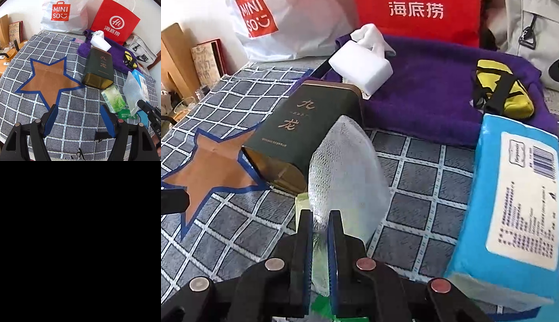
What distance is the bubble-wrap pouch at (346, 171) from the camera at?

14.7 cm.

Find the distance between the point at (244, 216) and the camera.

23.2 cm.

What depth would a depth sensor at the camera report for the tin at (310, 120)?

22.3 cm.

